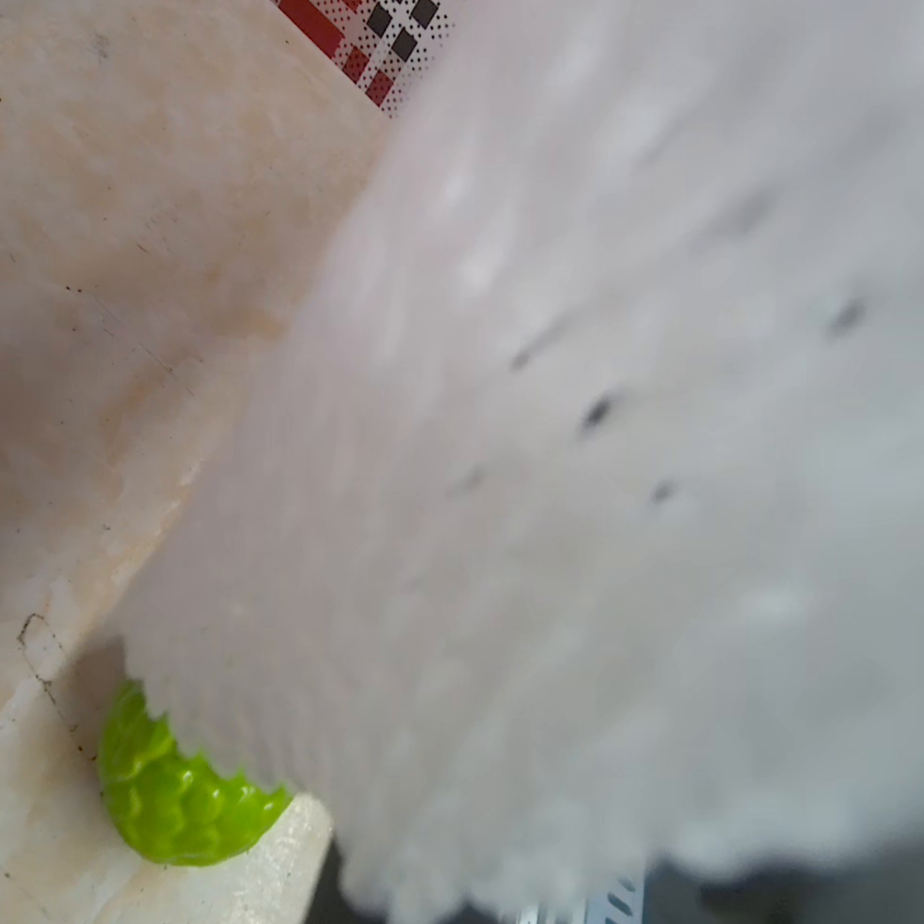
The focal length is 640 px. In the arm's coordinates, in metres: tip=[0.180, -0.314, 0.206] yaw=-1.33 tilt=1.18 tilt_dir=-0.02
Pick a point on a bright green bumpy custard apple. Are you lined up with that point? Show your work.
Bright green bumpy custard apple: pixel (193, 818)
Going straight down, the gripper lands at: (109, 873)
Gap right in the picture ≈ 0.012 m
Gap up in the picture ≈ 0.012 m
Picture right, in the arm's axes = (cos(yaw), sin(yaw)) = (cos(-1.33), sin(-1.33)) = (0.238, -0.971)
Picture up, in the arm's axes = (-sin(yaw), cos(yaw)) = (0.971, 0.238)
Move = gap right * picture right + gap up * picture up = 0.012 * (0.238, -0.971) + 0.012 * (0.971, 0.238) = (0.015, -0.009) m
Target = tip + move = (0.180, -0.314) + (0.015, -0.009) = (0.195, -0.323) m
Length of the move = sqrt(0.015^2 + (-0.009)^2) = 0.017 m
Lined up (within 0.02 m)? 0.017 < 0.02, so yes
